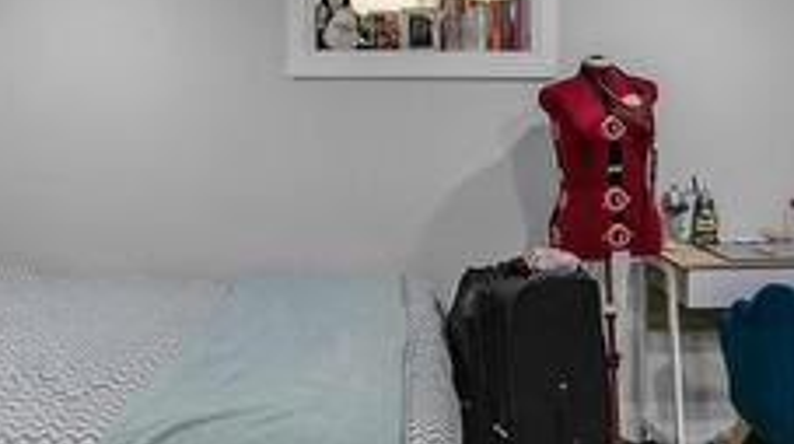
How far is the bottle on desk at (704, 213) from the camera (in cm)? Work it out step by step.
Edges: (697, 180), (697, 246)
Actual size ≈ 27.0 cm
Size in the image = 246 − 180 = 66 px
Focal length ≈ 920 px
Depth = focal length × actual size / size in the image = 920 × 27.0 / 66 = 376.4 cm
